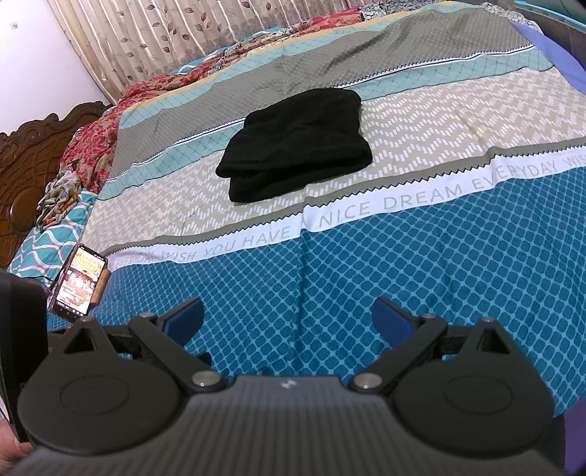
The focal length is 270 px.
Answer this for the image: pixel column 84, row 161 closer to the camera than the curtain near column 182, row 29? Return a boolean. -> true
Tell me how far into the scene pixel column 327, row 7 sits, measured from the camera. [mm] -> 875 mm
Tell me the distance between pixel column 84, row 161 and the curtain near column 182, row 29. [mm] -> 798 mm
